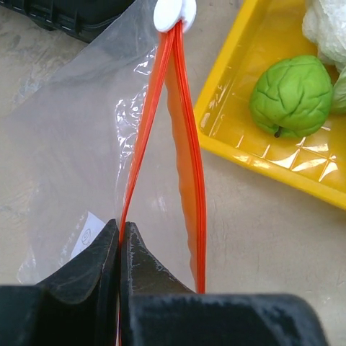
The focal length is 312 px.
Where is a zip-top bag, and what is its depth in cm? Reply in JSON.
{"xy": [67, 165], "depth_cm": 36.7}
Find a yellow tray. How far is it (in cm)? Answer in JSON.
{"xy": [290, 176], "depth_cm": 25.1}
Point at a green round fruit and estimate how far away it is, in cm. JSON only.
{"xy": [290, 94], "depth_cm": 25.2}
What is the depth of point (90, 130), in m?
0.36
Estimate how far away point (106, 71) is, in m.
0.36
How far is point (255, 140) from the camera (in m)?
0.32
